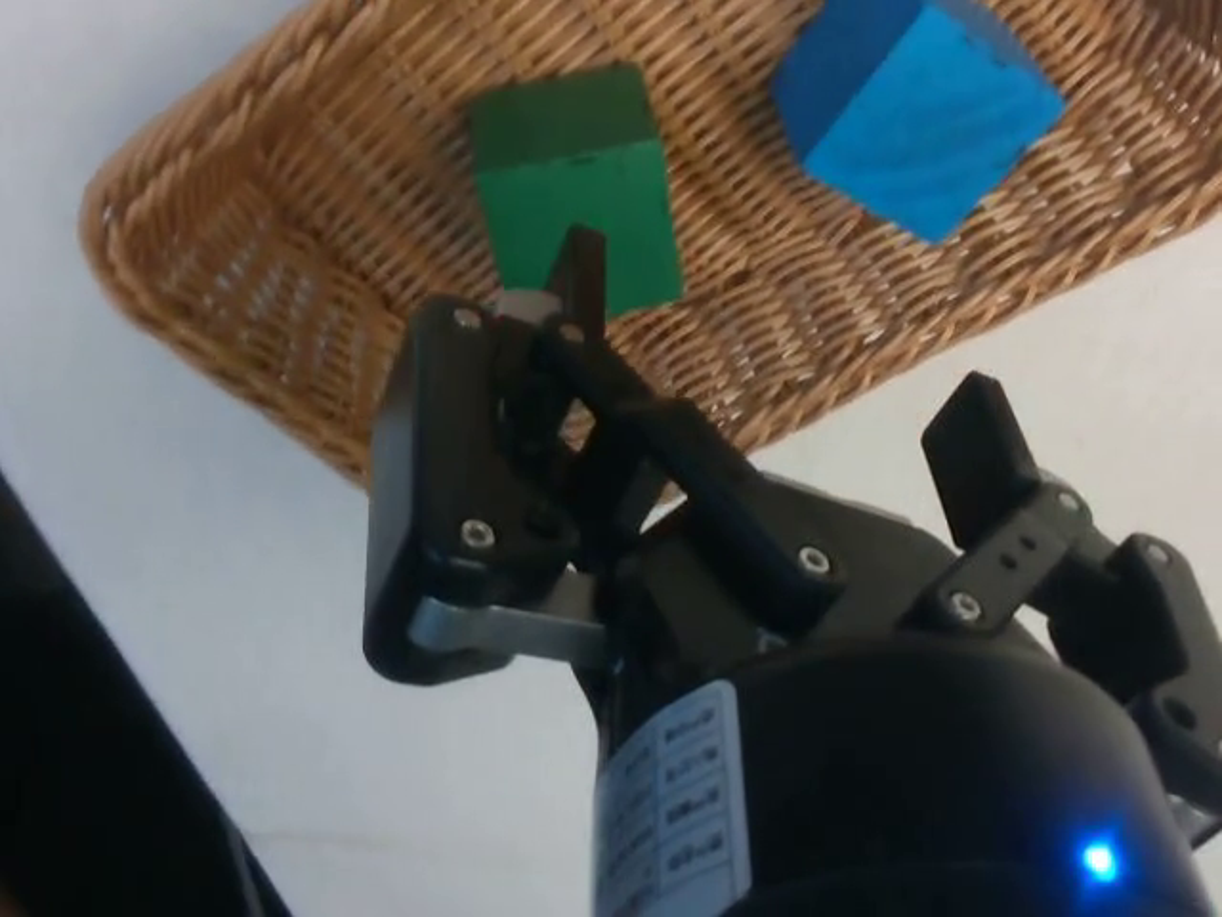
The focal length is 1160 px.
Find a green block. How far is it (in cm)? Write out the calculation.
Location: (575, 174)
Opposite edges: (484, 218), (667, 178)
Span in pixels = sqrt((667 - 484)^2 + (218 - 178)^2) = 187 px
True span: about 4.8 cm
Distance = focal length * true span / span in pixels = 1160 * 4.8 / 187 = 29.8 cm
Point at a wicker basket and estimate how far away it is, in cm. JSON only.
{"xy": [230, 249], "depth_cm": 34.1}
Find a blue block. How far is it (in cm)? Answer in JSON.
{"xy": [921, 111], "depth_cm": 28.9}
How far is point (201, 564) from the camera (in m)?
0.484
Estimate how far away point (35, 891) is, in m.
1.621
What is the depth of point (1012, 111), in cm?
29.0
